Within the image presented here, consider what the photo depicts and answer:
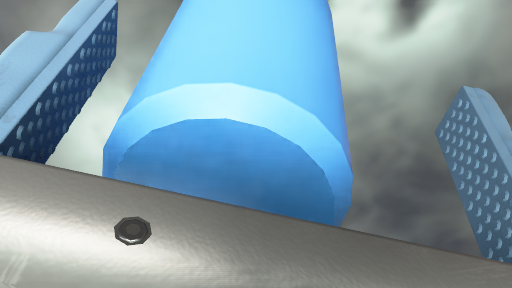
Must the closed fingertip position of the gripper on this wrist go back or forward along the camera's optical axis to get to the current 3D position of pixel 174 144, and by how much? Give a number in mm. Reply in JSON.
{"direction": "back", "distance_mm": 56}

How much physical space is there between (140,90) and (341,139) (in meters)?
0.046

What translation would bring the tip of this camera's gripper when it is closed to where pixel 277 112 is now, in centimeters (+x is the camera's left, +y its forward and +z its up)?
(0.6, -5.9, -1.8)

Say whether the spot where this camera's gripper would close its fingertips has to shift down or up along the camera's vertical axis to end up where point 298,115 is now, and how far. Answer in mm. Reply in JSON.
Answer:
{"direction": "down", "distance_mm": 18}

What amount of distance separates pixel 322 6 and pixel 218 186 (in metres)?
0.084

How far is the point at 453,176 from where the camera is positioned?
14.1 cm

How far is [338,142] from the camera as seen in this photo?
98 mm

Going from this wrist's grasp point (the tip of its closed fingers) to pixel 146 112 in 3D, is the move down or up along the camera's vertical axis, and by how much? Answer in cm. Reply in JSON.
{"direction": "down", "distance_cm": 1.8}

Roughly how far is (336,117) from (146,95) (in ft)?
0.140

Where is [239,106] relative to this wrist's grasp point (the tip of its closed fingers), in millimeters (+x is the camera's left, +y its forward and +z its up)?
(14, -60, -17)

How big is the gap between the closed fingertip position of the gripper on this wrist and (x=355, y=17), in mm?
51

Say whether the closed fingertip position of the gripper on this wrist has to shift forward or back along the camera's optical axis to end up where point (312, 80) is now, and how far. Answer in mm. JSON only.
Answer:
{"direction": "back", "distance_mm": 45}

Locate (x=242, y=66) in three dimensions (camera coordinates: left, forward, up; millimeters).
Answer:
(3, 98, 16)

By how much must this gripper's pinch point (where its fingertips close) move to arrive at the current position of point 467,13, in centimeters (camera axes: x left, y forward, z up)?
(-7.2, 2.8, 2.7)

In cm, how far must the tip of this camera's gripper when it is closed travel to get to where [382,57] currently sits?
6.1

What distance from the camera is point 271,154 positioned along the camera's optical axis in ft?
0.309

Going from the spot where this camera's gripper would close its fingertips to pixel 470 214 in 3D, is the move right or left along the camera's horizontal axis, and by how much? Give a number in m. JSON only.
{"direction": "right", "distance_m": 0.049}

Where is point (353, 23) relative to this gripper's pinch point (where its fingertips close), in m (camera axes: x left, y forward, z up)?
(-0.029, 0.034, 0.024)

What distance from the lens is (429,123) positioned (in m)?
0.211

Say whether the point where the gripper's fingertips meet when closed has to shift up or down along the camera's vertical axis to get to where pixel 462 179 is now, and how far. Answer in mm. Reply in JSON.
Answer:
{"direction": "down", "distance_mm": 35}
